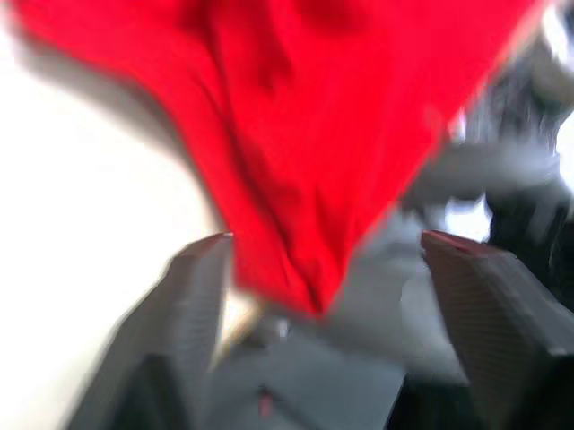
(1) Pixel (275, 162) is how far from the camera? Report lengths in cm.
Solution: 12.7
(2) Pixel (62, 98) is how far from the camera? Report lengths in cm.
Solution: 12.5
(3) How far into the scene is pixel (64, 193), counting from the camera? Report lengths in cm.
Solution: 11.7
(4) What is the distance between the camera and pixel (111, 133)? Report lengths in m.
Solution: 0.127
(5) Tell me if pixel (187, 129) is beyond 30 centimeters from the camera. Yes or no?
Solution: no
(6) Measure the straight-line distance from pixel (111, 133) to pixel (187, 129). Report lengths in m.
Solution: 0.027
